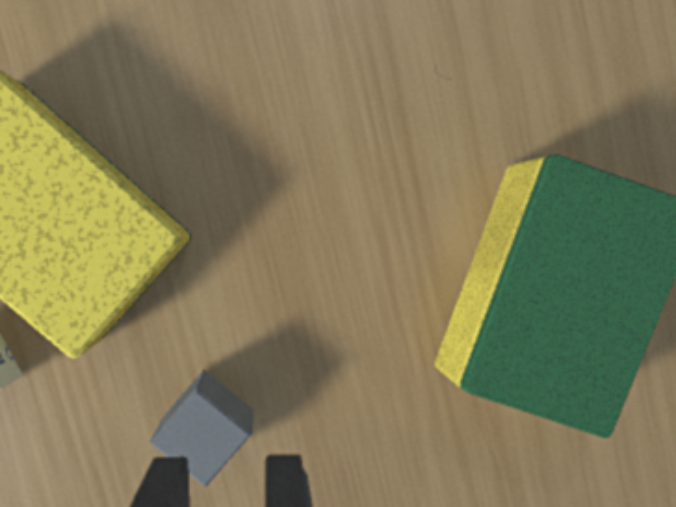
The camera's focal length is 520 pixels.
1. Could you estimate how far the sponge near column 32, row 208 is from the camera?
20.4 cm
2. How far back is the surface at column 294, row 162 relative to the surface at column 103, row 283, as seen by the camera?
4.3 cm
3. Along the viewing direction, how far away is the cube near column 205, row 428?
22.1 cm
4. What depth would a depth sensor at the camera report for the surface at column 103, row 210?
20.8 cm
5. From where this photo was taken, how far away is the surface at column 127, row 208?
20.9 cm
